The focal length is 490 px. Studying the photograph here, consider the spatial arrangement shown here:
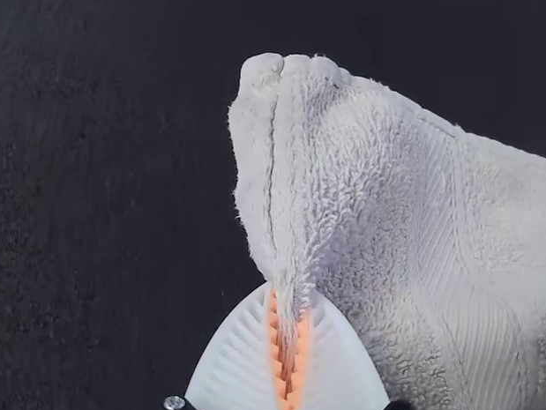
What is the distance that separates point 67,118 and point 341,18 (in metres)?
0.135

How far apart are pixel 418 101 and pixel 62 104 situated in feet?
0.517

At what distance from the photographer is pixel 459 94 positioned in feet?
0.683

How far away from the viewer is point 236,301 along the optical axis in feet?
0.549

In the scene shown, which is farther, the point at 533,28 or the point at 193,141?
the point at 533,28

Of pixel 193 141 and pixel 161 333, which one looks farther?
pixel 193 141

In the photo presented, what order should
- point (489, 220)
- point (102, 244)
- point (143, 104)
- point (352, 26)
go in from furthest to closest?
point (352, 26)
point (143, 104)
point (102, 244)
point (489, 220)

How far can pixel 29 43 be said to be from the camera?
201 mm

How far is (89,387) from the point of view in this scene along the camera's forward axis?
151mm

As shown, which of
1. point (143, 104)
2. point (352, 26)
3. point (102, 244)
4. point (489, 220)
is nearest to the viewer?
point (489, 220)

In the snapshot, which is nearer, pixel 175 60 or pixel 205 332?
pixel 205 332

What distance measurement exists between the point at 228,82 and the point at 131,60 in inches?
1.83

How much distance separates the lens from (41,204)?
0.173 m

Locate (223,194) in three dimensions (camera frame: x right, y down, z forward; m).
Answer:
(-0.018, -0.004, 0.181)

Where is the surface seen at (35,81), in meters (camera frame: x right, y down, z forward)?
(-0.111, -0.058, 0.193)

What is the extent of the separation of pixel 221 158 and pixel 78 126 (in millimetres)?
64

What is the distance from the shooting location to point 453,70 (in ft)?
0.699

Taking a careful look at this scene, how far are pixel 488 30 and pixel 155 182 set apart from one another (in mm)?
190

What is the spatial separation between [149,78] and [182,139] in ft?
0.116

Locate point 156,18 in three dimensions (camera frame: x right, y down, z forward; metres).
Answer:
(-0.056, -0.089, 0.210)

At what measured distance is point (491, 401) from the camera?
0.423ft

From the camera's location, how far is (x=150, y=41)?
0.670 ft

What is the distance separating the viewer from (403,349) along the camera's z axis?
13.4 centimetres
